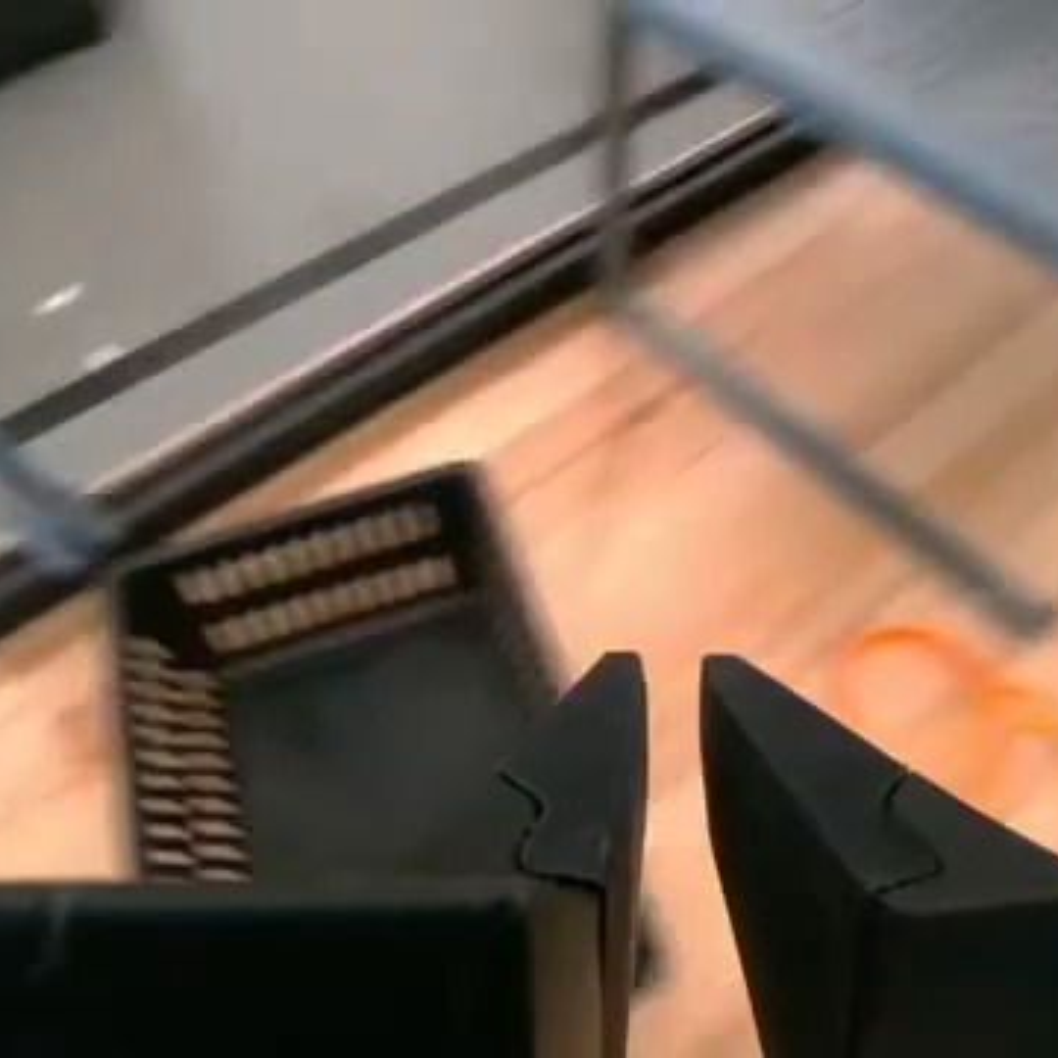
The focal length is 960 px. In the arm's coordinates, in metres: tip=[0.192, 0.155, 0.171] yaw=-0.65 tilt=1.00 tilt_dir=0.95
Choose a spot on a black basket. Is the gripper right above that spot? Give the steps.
Black basket: at (336, 680)
Where the gripper would land: (660, 1020)
Gap right in the picture: about -0.101 m
Gap up in the picture: about 0.100 m
Picture right, in the arm's axes = (cos(yaw), sin(yaw)) = (cos(-0.65), sin(-0.65)) = (0.796, -0.605)
Picture up, in the arm's axes = (-sin(yaw), cos(yaw)) = (0.605, 0.796)
Move = gap right * picture right + gap up * picture up = -0.101 * (0.796, -0.605) + 0.100 * (0.605, 0.796) = (-0.020, 0.141) m
Target = tip + move = (0.192, 0.155) + (-0.020, 0.141) = (0.172, 0.296) m
Length of the move = sqrt((-0.020)^2 + 0.141^2) = 0.142 m
Lined up (within 0.02 m)? 0.142 >= 0.02, so no
